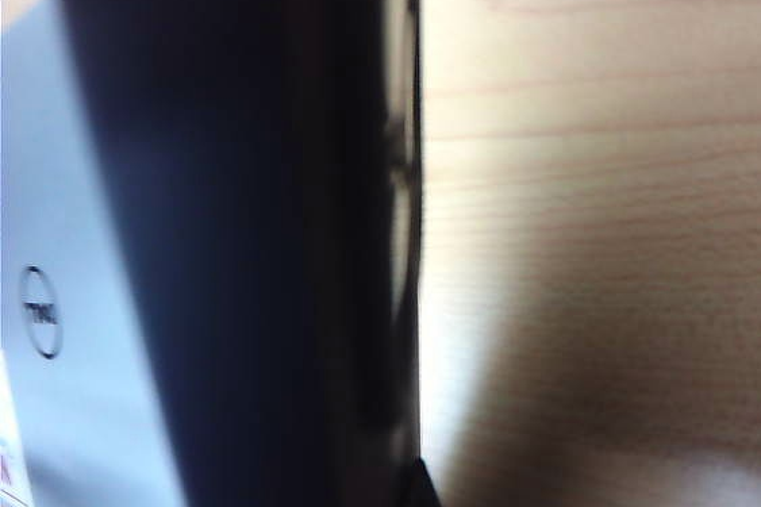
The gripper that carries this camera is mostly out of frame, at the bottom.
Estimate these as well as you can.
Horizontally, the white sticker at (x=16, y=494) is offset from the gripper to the left.
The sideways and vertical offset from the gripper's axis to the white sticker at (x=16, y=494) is 0.226 m left and 0.208 m down.
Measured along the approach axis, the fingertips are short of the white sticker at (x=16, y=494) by 0.149 m.
